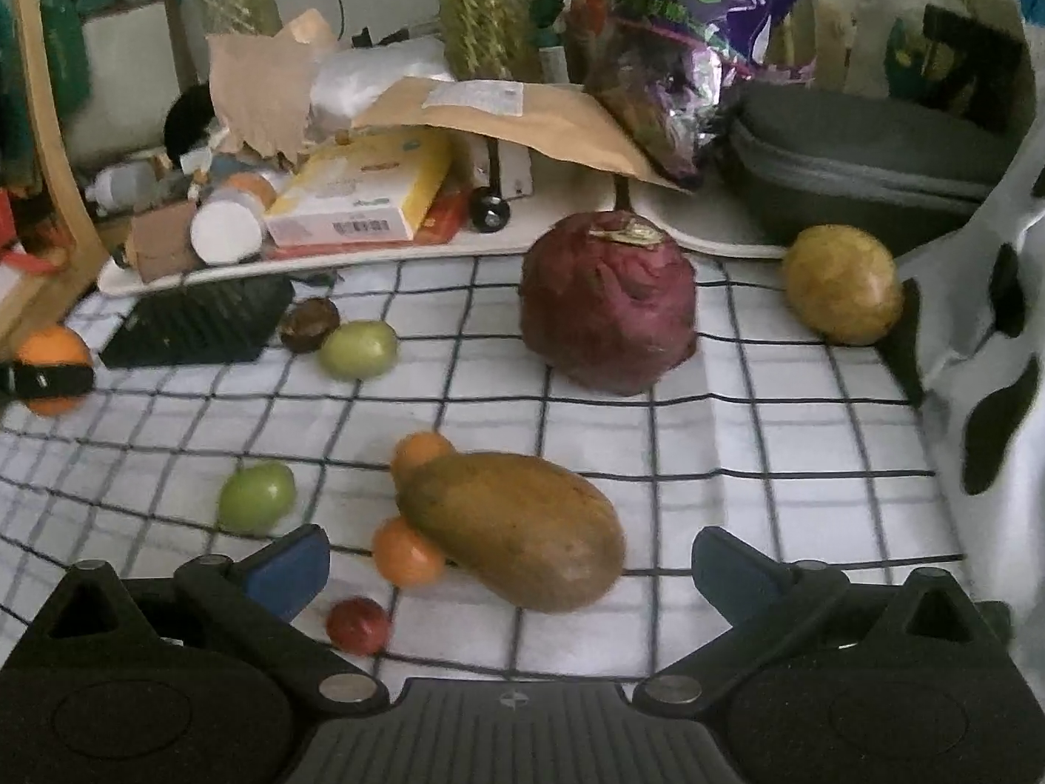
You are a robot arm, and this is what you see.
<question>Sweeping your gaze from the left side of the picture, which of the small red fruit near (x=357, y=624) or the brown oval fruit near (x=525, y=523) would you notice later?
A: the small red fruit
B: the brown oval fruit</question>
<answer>B</answer>
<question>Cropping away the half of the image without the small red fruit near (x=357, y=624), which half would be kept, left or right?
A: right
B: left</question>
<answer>B</answer>
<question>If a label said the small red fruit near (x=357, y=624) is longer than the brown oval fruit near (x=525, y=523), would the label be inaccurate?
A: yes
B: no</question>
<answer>A</answer>
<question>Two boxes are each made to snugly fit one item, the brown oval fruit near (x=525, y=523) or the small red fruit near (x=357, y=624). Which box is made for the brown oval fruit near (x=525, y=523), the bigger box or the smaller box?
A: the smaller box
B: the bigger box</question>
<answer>B</answer>
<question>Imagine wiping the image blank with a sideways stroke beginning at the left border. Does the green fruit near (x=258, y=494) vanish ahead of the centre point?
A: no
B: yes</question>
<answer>B</answer>
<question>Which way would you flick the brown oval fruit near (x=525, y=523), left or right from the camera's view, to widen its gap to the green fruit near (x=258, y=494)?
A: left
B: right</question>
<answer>B</answer>
